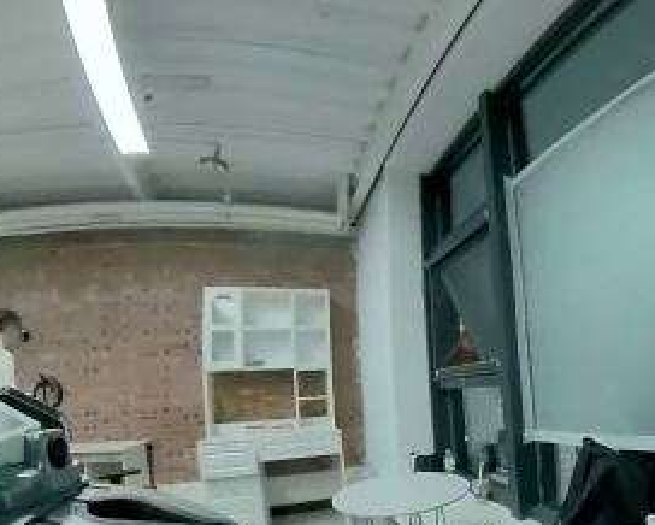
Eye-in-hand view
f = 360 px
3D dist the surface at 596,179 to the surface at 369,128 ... 7.0 ft
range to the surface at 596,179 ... 4.0 ft
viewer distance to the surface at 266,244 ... 12.9 ft
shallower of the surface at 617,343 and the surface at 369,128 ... The surface at 617,343
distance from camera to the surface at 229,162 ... 11.5 ft
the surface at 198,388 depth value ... 11.1 ft
